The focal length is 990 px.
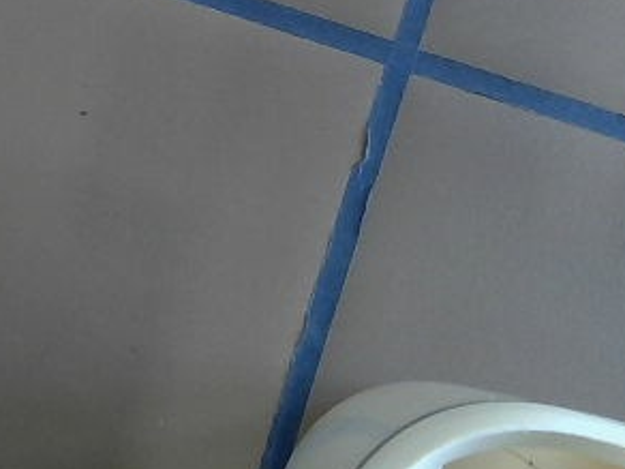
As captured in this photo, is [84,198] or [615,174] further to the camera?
[615,174]

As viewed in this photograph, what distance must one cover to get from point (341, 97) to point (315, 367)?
0.10 metres

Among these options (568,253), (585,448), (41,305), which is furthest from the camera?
(568,253)

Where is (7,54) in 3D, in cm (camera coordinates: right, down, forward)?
(-11.9, -7.0, 37.2)

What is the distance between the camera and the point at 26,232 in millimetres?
370

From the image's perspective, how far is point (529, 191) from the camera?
0.40m

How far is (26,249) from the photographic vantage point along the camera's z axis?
37.0cm

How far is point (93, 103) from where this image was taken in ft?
1.23

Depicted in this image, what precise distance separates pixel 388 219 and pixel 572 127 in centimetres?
8.1

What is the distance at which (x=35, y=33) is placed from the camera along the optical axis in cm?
37.4

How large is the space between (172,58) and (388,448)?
193 millimetres

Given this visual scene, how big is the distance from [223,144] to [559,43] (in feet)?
0.45

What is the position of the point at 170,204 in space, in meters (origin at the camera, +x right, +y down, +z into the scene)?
(-0.055, -0.011, 0.378)

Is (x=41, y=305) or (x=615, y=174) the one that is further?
(x=615, y=174)

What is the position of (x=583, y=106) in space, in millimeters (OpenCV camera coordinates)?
(105, -51, 401)

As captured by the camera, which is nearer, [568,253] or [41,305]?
[41,305]

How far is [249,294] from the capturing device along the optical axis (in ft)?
1.25

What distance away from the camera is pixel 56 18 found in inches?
14.79

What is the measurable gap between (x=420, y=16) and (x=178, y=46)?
3.79 inches

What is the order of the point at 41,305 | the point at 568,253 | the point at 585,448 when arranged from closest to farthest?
the point at 585,448
the point at 41,305
the point at 568,253

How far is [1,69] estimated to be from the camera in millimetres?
372

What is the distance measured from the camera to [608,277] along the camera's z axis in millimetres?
398

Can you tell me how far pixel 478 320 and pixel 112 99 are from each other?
163mm
